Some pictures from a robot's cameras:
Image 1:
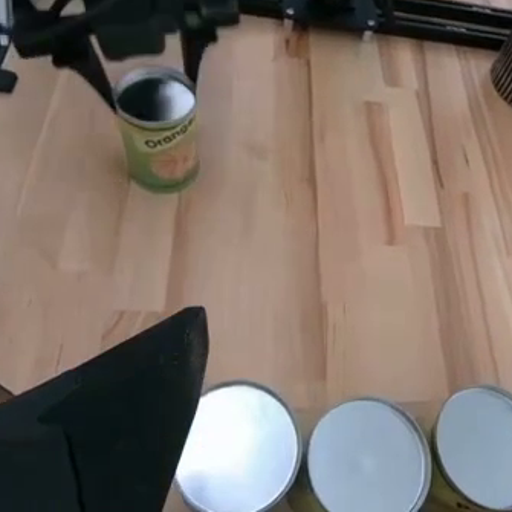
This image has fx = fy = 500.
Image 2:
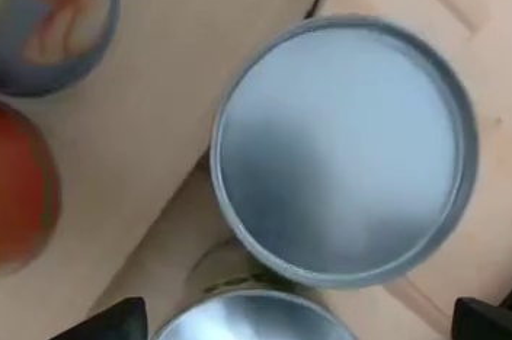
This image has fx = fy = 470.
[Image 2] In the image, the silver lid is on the right.
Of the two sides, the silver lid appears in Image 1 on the right.
